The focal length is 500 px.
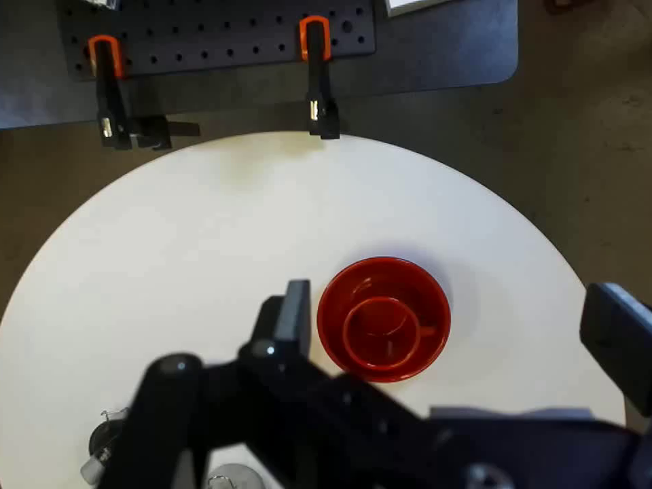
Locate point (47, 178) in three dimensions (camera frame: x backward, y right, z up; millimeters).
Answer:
(-1518, -818, 194)

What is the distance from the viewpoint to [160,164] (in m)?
0.649

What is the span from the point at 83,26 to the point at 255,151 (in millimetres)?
219

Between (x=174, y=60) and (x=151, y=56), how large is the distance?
0.076ft

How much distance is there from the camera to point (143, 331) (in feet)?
2.299

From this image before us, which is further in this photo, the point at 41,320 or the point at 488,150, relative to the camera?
the point at 488,150

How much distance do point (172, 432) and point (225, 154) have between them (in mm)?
573

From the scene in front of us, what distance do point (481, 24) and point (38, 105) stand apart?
1.552ft

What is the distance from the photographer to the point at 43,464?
0.767 m

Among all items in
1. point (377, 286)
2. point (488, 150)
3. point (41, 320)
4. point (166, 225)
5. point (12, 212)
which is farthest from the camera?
point (12, 212)

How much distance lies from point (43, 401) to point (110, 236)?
274mm

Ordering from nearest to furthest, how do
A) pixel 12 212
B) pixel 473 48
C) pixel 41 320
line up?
pixel 473 48 → pixel 41 320 → pixel 12 212

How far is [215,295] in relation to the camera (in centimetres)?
67.9

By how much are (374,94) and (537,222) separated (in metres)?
1.002

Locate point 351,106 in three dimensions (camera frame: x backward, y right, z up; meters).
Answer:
(-1.343, 0.070, 0.371)

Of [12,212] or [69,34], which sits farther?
[12,212]

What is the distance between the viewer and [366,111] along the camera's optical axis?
4.402 feet

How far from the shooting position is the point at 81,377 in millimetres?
726

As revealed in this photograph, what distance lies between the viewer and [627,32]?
1.232m

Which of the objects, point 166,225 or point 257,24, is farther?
point 166,225

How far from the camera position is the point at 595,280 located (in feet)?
4.528

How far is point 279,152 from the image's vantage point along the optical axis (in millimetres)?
627

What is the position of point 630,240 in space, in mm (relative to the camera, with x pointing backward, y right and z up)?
(-1346, 848, 12)
